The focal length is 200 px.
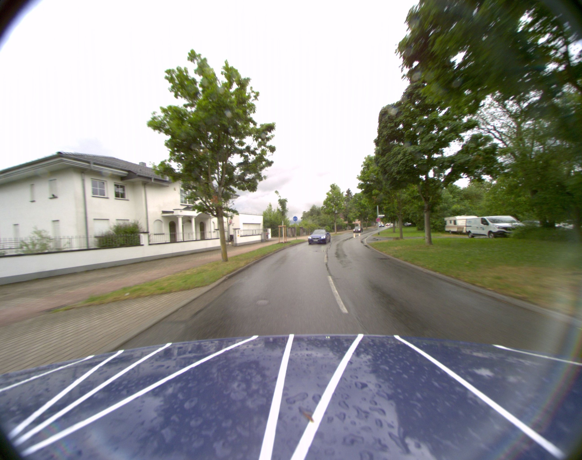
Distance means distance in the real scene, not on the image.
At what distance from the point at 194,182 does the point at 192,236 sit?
1414 cm

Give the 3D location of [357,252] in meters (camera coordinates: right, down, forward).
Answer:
(4.24, 1.32, 13.23)

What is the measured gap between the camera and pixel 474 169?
1082 centimetres

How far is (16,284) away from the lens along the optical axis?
7.89 m

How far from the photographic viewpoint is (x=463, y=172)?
1039cm

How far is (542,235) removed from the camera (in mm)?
11587

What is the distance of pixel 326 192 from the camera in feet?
140

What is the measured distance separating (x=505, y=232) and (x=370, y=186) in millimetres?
10540

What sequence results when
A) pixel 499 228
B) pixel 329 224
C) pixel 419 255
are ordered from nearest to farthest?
pixel 419 255, pixel 499 228, pixel 329 224

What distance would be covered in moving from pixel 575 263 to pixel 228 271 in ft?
37.7

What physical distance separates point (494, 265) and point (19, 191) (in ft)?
98.6

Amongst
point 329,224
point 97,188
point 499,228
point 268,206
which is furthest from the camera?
point 329,224

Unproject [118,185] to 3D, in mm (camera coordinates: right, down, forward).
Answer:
(-13696, -3672, 16124)

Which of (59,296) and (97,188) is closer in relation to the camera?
(59,296)

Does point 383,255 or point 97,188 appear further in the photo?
point 97,188

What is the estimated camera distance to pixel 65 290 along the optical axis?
281 inches

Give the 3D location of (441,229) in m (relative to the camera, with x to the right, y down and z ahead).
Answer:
(22.37, -0.46, 30.69)

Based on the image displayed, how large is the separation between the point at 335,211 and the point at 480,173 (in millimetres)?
30327

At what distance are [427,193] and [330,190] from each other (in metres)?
32.3

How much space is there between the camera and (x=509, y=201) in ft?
105

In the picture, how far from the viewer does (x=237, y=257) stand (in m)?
12.5

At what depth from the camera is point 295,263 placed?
9.81 m

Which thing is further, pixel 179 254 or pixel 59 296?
pixel 179 254
